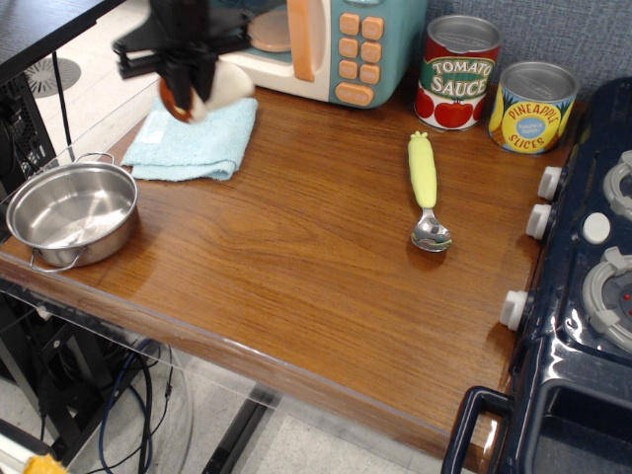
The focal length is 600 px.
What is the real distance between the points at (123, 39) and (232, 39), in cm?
8.1
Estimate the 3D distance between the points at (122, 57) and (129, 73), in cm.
1.4
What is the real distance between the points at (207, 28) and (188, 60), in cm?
3.6
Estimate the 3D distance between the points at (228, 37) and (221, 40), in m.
0.007
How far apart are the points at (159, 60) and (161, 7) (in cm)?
4.0
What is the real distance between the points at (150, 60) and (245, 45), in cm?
7.3
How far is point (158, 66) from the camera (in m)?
0.433
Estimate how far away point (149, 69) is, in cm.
43.1
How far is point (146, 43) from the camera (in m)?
0.411
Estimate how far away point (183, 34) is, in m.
0.409
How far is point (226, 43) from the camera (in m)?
0.447
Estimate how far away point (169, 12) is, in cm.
39.0
